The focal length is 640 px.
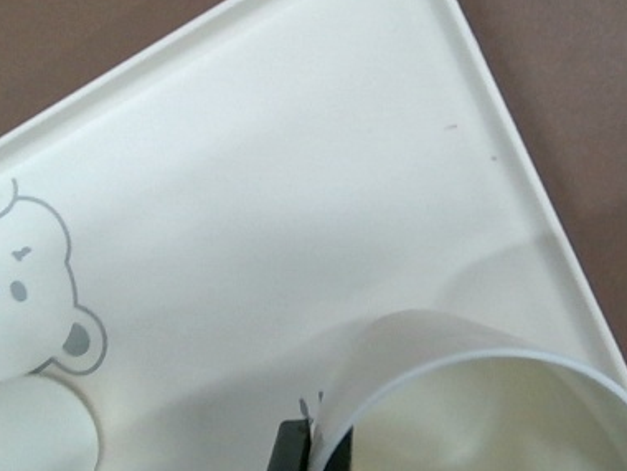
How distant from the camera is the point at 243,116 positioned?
248 mm

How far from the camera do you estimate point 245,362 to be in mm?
264

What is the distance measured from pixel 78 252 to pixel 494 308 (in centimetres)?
17.2

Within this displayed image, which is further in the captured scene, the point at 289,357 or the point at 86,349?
the point at 86,349

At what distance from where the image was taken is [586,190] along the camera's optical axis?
0.221m

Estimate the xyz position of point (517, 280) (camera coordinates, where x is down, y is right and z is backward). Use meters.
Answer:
(0.016, 0.074, -0.229)

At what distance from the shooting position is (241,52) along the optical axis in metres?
0.244

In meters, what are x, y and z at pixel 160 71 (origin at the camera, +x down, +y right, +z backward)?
(-0.065, -0.060, -0.255)

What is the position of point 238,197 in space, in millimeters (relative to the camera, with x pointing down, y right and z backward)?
(-15, -29, -254)

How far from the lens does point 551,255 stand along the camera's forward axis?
0.224 metres

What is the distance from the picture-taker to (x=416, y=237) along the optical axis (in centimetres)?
23.7

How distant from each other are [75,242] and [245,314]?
0.080 meters

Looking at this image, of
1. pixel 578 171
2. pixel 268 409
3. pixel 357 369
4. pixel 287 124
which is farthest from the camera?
pixel 268 409

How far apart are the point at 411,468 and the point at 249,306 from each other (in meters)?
0.088

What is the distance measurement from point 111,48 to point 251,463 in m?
0.181

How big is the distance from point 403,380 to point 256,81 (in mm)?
147

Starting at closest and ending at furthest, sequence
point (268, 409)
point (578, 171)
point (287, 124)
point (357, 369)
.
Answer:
1. point (357, 369)
2. point (578, 171)
3. point (287, 124)
4. point (268, 409)

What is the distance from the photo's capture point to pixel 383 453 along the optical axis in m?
0.230

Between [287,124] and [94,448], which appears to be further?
[94,448]

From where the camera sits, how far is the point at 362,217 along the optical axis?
242mm

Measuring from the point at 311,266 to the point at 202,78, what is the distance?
0.085m

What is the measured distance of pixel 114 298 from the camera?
0.902 ft

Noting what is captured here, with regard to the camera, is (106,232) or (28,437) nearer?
(28,437)
